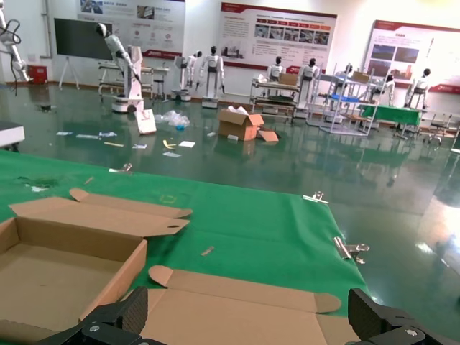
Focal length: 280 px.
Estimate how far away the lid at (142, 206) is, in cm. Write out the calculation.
Real size ≈ 29.0 cm
Endpoints: (71, 194), (186, 215)
Apparent size = √((186 − 71)² + (215 − 194)²) = 117 px
Distance from the camera = focal length × real size ÷ apparent size = 280 × 29.0 ÷ 117 = 69.4 cm
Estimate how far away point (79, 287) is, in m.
0.424
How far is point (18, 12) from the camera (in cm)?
644.8
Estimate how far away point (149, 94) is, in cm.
701.8
